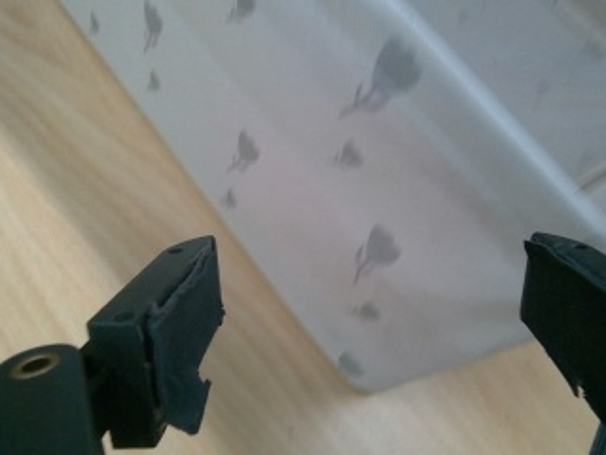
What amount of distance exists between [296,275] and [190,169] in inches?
4.42

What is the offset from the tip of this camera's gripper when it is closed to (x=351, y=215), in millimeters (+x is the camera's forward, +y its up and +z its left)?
(86, 14, -5)

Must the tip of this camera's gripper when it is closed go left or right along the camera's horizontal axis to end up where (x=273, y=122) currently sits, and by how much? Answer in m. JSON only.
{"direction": "left", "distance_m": 0.033}

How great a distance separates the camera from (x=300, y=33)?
170 millimetres

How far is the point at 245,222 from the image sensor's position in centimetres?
27.3

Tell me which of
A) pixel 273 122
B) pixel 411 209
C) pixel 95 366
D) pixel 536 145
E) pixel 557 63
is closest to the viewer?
pixel 95 366

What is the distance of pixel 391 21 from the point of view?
0.141 m

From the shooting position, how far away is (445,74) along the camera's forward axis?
5.33 inches

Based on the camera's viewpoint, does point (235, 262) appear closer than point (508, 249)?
No

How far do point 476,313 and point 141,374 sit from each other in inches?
5.70

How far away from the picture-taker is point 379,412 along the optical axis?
26.8 centimetres

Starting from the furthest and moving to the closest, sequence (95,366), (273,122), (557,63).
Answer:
(557,63) > (273,122) > (95,366)

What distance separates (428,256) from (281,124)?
0.314 ft

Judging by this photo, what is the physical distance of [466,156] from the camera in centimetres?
14.2

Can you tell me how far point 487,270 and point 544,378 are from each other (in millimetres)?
239

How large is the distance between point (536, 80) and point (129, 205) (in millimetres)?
358

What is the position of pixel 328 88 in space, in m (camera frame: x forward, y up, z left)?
(0.172, 0.058, -0.011)

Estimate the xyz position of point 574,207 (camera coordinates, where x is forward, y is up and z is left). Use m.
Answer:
(0.105, 0.005, -0.074)

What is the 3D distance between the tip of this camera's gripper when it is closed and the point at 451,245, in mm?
67

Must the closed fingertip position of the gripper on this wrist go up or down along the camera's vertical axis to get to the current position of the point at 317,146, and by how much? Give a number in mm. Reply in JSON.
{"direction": "up", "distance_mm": 46}

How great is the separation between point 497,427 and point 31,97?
406mm

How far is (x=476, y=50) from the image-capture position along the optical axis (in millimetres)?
386

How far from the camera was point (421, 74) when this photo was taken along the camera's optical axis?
0.141m

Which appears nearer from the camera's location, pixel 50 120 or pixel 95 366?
pixel 95 366

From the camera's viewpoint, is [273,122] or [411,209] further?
[273,122]

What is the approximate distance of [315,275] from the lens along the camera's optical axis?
242mm

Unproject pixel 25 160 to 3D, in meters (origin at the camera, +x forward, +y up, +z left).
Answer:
(0.275, 0.043, 0.175)
